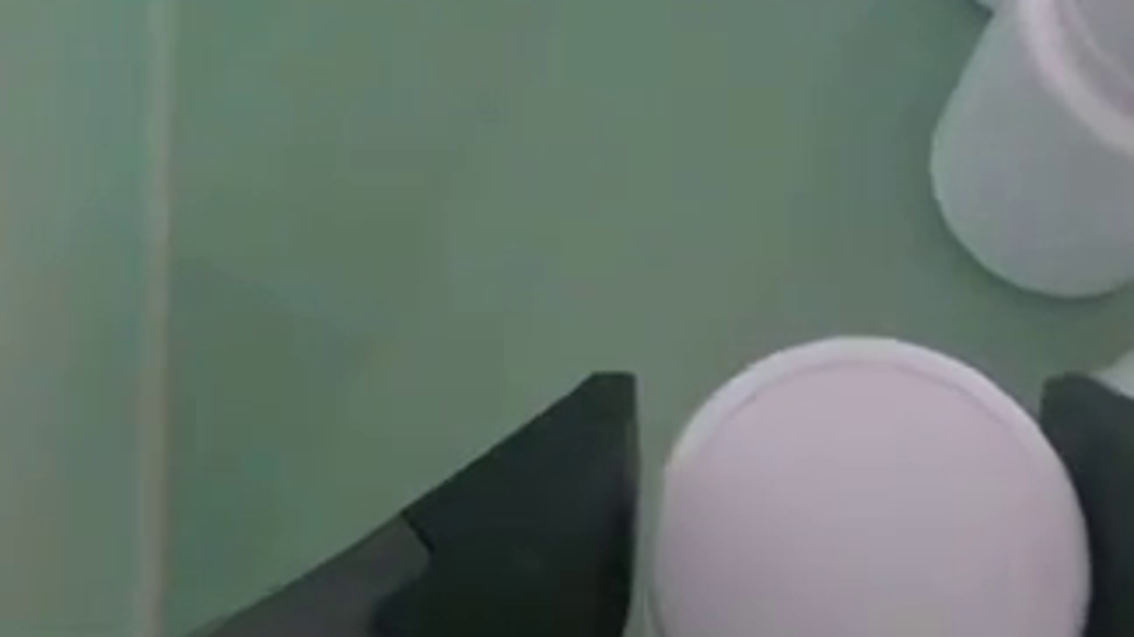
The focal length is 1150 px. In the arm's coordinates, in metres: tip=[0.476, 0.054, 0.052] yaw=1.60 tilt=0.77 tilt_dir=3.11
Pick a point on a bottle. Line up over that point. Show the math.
Bottle: pixel (873, 558)
Where the gripper would land: (834, 466)
Error right in the image: about 0.000 m
Error up in the image: about -0.011 m
Image right, in the arm's axes = (cos(yaw), sin(yaw)) = (cos(1.60), sin(1.60)) = (-0.029, 1.000)
Image up, in the arm's axes = (-sin(yaw), cos(yaw)) = (-1.000, -0.029)
Move = error right * image right + error up * image up = 0.000 * (-0.029, 1.000) + (-0.011) * (-1.000, -0.029) = (0.011, 0.000) m
Goal = tip + move = (0.476, 0.054) + (0.011, 0.000) = (0.487, 0.054) m
Length of the move = sqrt(0.011^2 + 0.000^2) = 0.011 m
Lined up before moving (within 0.02 m)? 0.011 < 0.02, so yes
